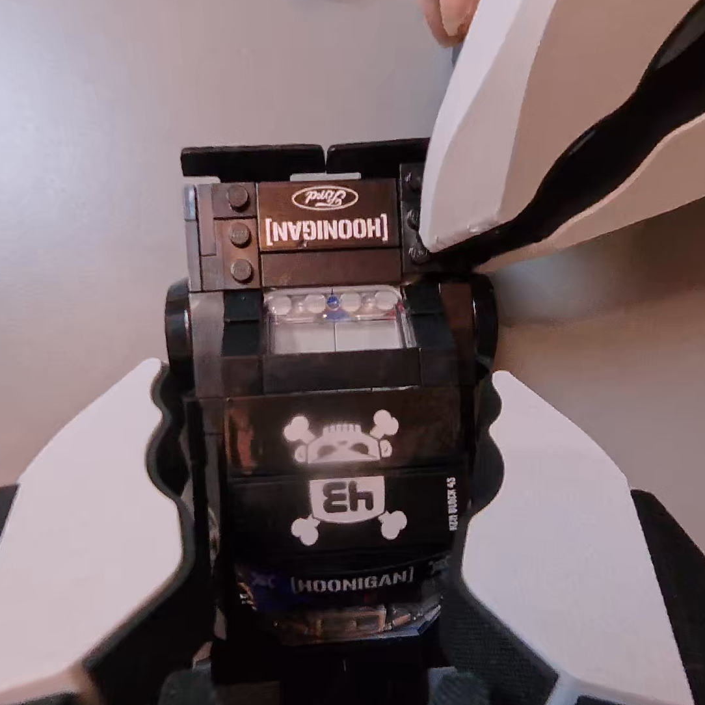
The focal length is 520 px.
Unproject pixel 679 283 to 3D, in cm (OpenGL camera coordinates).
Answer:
(9.7, 1.9, -16.3)

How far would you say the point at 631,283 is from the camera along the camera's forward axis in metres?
0.161

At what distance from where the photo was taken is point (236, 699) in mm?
113

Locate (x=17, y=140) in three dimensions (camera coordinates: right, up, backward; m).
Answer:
(-0.088, 0.054, -0.141)

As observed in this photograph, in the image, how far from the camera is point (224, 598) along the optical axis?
4.29 inches

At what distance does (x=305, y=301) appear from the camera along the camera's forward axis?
0.398 ft

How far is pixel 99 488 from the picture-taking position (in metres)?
0.082

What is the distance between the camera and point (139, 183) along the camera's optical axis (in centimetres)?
14.4

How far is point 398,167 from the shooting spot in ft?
0.423

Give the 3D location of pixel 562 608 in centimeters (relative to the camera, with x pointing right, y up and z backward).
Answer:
(2.7, -3.4, -6.6)

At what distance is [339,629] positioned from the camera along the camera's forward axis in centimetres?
11.2

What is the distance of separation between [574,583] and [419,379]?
0.050 metres

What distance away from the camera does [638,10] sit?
0.262ft
